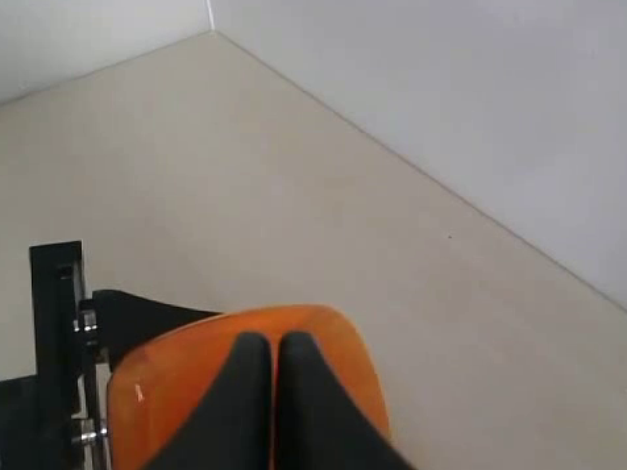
The camera sees the spot at pixel x=221, y=408 at a depth of 4 in.
The spot at pixel x=57, y=26 is farther from the camera than the spot at pixel x=323, y=414 by 24 in.
Looking through the camera, the spot at pixel x=397, y=307 is about 19 in away.
Looking through the camera, the spot at pixel x=278, y=90 is about 28 in away.
